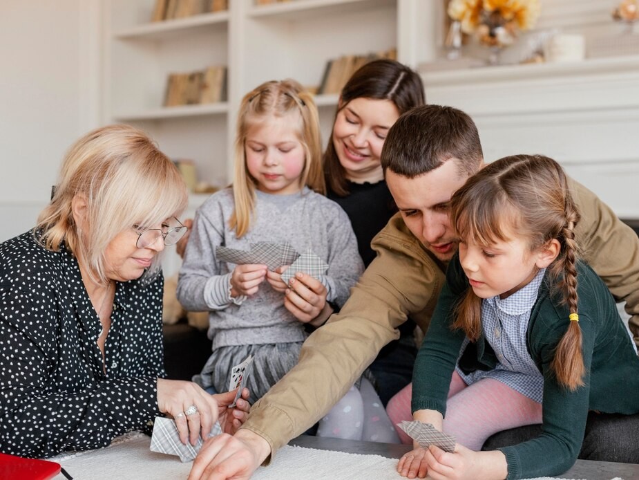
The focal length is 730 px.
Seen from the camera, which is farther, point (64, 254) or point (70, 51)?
point (70, 51)

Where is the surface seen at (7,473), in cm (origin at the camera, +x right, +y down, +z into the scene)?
(-53, 40, 125)

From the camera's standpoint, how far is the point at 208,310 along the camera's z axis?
2.12m

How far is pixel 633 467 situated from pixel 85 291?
1.21m

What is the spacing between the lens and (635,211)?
2939 mm

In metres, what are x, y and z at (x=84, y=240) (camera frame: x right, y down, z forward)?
(-0.52, 0.00, 1.62)

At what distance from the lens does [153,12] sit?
465cm

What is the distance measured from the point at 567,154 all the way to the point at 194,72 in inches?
95.8

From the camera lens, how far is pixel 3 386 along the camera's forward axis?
1.44 meters

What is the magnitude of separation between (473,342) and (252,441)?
58cm

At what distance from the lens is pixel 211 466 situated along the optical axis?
129 centimetres

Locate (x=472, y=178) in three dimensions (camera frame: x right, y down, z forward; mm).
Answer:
(314, -127, 1485)

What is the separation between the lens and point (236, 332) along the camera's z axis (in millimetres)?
2117

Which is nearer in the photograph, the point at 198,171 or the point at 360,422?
the point at 360,422

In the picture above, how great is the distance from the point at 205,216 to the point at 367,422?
2.60 feet

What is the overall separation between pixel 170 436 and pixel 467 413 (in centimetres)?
70

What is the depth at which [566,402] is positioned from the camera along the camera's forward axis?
4.51 feet

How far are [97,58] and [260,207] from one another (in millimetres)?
2781

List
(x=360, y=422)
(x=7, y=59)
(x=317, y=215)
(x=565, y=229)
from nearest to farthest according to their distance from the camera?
(x=565, y=229) → (x=360, y=422) → (x=317, y=215) → (x=7, y=59)

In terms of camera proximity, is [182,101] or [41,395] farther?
[182,101]

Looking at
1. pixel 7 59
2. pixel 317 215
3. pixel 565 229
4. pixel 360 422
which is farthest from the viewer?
pixel 7 59

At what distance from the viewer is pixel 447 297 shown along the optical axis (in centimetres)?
164

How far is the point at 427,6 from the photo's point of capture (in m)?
3.47
